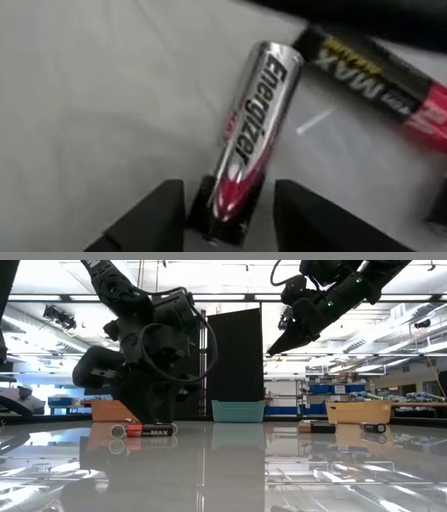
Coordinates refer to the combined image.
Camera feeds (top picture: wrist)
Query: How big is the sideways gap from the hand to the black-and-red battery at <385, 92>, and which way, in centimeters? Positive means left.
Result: -3.8
